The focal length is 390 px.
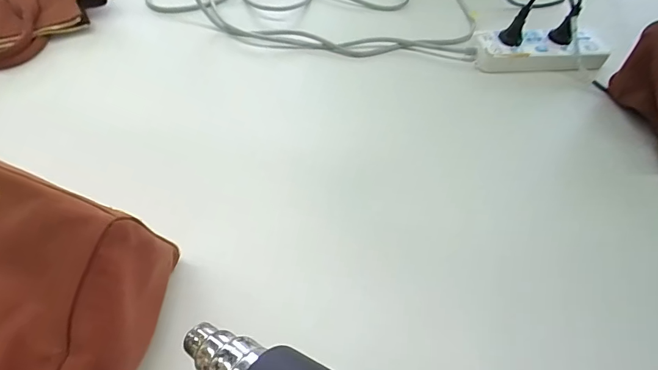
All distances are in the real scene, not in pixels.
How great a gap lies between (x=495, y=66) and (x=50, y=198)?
1.786 feet

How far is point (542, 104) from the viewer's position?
545mm

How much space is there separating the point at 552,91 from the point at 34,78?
0.691m

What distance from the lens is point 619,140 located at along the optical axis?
1.622 feet

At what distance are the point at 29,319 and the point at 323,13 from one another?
0.570 m

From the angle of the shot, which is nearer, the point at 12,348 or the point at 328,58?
the point at 12,348

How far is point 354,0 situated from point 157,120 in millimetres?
383

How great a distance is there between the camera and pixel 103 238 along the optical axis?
0.849ft

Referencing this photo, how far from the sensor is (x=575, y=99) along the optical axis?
1.789ft

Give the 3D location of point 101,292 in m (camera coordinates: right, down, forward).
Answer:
(-0.150, 0.071, 0.260)

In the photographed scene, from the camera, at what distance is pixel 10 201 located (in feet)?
0.931

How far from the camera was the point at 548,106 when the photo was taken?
54.2cm

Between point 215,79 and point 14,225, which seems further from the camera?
point 215,79

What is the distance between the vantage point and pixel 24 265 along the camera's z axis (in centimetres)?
27.0

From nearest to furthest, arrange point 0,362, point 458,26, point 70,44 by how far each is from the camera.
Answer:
1. point 0,362
2. point 70,44
3. point 458,26

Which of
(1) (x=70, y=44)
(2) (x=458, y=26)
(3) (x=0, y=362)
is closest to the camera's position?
(3) (x=0, y=362)

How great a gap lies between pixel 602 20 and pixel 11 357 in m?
0.910

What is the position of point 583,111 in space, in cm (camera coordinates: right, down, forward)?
(34.3, -9.9, 53.1)

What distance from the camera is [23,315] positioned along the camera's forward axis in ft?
0.868

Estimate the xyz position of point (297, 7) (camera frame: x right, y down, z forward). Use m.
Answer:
(-0.052, -0.293, 0.650)

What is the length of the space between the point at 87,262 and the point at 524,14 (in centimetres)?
59.7

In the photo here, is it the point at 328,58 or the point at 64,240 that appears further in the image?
the point at 328,58

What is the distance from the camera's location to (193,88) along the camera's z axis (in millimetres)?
544
